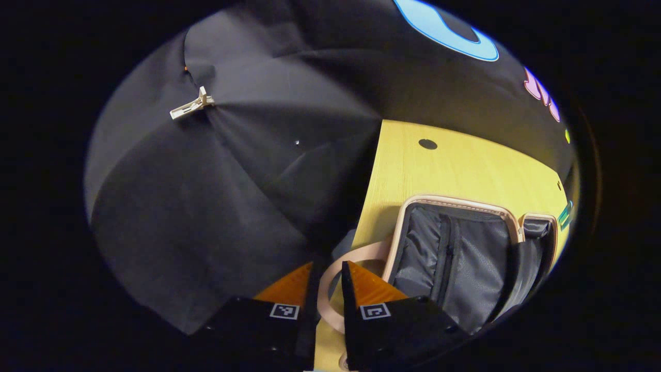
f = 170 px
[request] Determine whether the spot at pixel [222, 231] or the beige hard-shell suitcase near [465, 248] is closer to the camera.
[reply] The beige hard-shell suitcase near [465, 248].
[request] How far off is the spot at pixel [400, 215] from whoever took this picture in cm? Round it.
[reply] Around 20 centimetres.
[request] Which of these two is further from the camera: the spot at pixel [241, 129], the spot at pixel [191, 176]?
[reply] The spot at pixel [241, 129].
